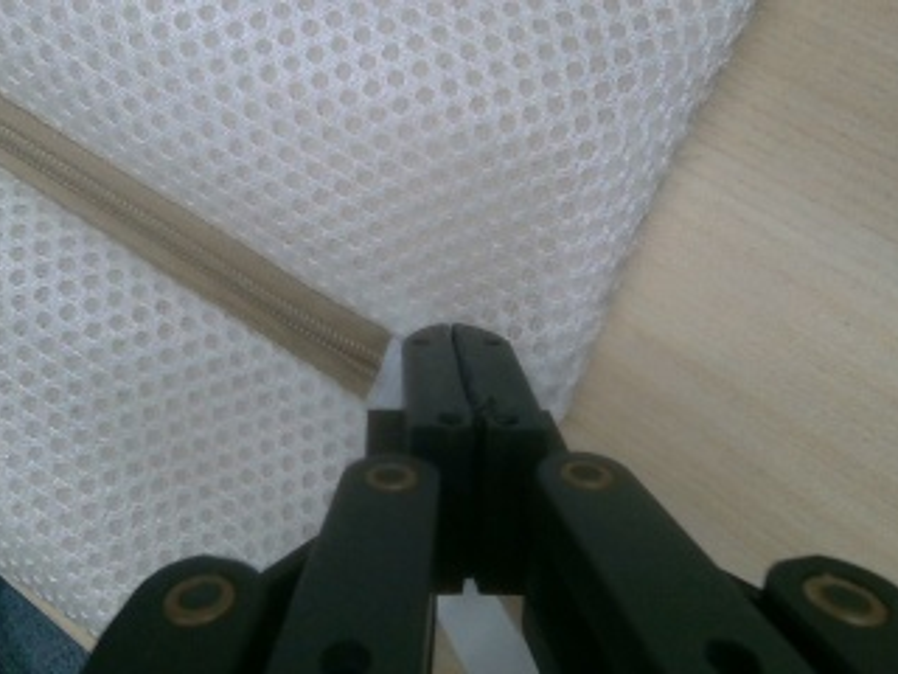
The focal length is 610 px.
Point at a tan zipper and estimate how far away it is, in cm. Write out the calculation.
Position in the image: (178, 242)
Opposite edges: (74, 211), (105, 161)
Size in pixels = sqrt((105 - 74)^2 + (211 - 161)^2) = 59 px
True size ≈ 1.0 cm
Depth = focal length * true size / size in pixels = 610 * 1.0 / 59 = 10.3 cm
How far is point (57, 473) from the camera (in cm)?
10.5
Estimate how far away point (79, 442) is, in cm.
10.4
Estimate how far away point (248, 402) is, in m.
0.101
